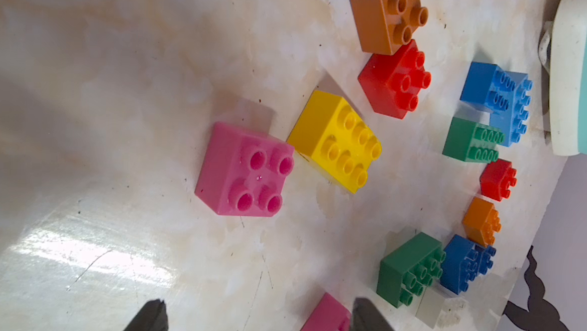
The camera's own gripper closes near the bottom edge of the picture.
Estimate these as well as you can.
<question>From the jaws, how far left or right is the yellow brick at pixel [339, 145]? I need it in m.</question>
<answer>Roughly 0.040 m to the right for the yellow brick at pixel [339, 145].</answer>
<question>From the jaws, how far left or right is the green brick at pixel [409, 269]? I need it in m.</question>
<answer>Roughly 0.119 m to the right for the green brick at pixel [409, 269].</answer>
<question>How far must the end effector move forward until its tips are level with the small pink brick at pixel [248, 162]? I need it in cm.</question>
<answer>Looks like 4.4 cm.</answer>
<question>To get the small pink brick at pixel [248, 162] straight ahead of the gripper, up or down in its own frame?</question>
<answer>In the gripper's own frame, the vertical direction toward the small pink brick at pixel [248, 162] is up.</answer>
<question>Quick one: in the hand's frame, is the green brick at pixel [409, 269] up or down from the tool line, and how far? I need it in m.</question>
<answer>The TCP, moving up or down in the end effector's frame to center on the green brick at pixel [409, 269], needs to go 0.117 m down.</answer>
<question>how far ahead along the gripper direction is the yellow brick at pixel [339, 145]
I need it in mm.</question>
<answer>Still 76 mm.</answer>
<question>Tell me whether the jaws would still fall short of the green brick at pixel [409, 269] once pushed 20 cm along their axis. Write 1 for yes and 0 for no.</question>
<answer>0</answer>
